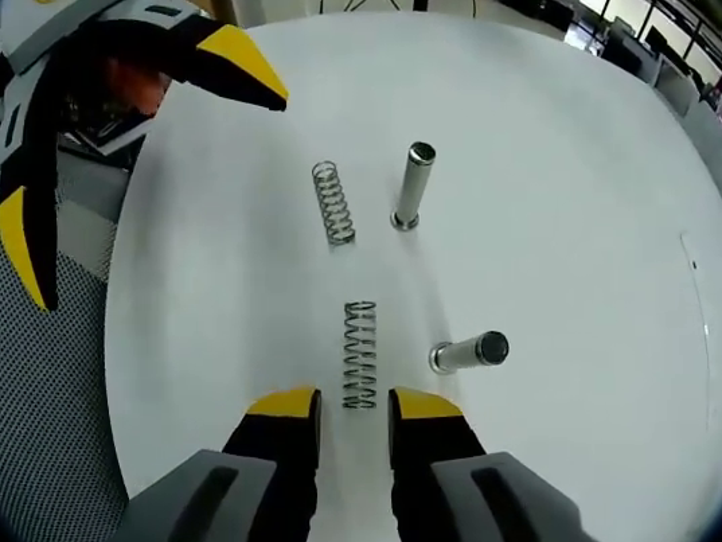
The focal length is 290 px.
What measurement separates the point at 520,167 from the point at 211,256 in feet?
0.745

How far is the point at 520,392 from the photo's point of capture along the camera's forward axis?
0.128 metres

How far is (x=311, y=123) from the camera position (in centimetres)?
19.7

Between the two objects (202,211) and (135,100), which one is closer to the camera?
(135,100)

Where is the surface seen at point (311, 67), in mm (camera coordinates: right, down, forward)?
(-47, -205, 232)

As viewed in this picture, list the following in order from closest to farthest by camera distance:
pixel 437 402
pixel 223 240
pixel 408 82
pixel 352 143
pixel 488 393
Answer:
pixel 437 402 < pixel 488 393 < pixel 223 240 < pixel 352 143 < pixel 408 82

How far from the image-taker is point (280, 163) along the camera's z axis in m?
0.182

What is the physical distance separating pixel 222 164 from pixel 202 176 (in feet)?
0.058

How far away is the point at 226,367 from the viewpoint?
132 millimetres

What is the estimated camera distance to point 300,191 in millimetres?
172

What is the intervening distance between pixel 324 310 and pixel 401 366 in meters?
0.048

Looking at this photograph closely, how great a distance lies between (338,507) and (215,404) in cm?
8.4

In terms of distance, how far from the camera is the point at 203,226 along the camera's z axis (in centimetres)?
16.4

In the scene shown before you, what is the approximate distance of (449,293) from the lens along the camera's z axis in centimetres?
14.8

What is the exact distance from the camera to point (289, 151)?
0.186 m

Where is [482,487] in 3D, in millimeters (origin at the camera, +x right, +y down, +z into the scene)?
(26, 45, 43)

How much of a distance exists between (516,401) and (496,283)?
68mm

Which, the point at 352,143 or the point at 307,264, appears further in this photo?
the point at 352,143

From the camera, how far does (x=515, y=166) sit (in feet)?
0.605

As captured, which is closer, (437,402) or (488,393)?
(437,402)

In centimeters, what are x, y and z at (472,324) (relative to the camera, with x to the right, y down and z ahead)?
(6.0, 2.9, 14.2)

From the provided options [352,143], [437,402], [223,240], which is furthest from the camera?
[352,143]

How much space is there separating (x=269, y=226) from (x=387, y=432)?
13.1 centimetres
